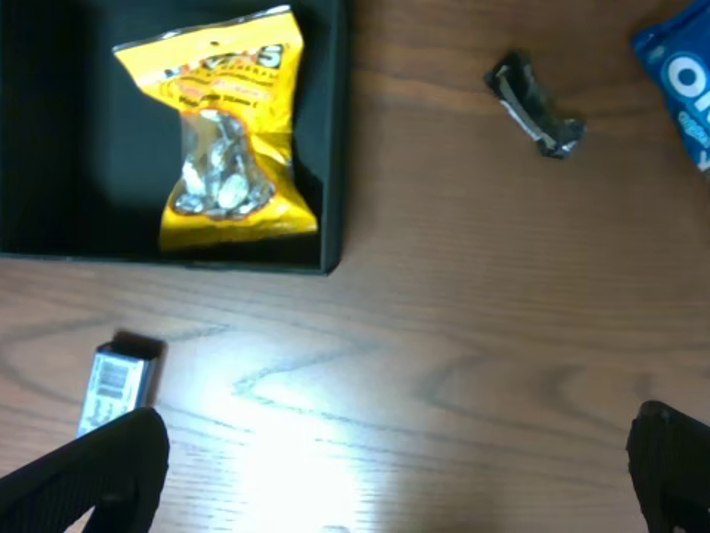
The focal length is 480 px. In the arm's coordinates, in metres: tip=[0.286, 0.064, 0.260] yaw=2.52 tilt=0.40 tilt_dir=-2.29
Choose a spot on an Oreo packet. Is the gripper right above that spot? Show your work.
Oreo packet: at (679, 46)
Going straight down, the gripper lands at: (380, 299)
Offset right in the image ≈ 0.203 m
Offset up in the image ≈ 0.179 m
Image right, in the arm's axes = (cos(yaw), sin(yaw)) = (cos(2.52), sin(2.52)) = (-0.813, 0.582)
Image up, in the arm's axes = (-sin(yaw), cos(yaw)) = (-0.582, -0.813)
Move = offset right · image right + offset up · image up = 0.203 · (-0.813, 0.582) + 0.179 · (-0.582, -0.813) = (-0.269, -0.027) m
Goal = tip + move = (0.286, 0.064) + (-0.269, -0.027) = (0.017, 0.037) m
Length of the move = √((-0.269)² + (-0.027)²) = 0.270 m
Lined up (within 0.02 m)? 0.270 ≥ 0.02, so no
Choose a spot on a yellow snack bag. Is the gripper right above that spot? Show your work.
Yellow snack bag: at (218, 68)
Going straight down, the gripper lands at: (380, 299)
Offset right in the image ≈ -0.106 m
Offset up in the image ≈ 0.151 m
Image right, in the arm's axes = (cos(yaw), sin(yaw)) = (cos(2.52), sin(2.52)) = (-0.813, 0.582)
Image up, in the arm's axes = (-sin(yaw), cos(yaw)) = (-0.582, -0.813)
Move = offset right · image right + offset up · image up = -0.106 · (-0.813, 0.582) + 0.151 · (-0.582, -0.813) = (-0.002, -0.184) m
Goal = tip + move = (0.286, 0.064) + (-0.002, -0.184) = (0.284, -0.120) m
Length of the move = √((-0.002)² + (-0.184)²) = 0.184 m
Lined up (within 0.02 m)? 0.184 ≥ 0.02, so no
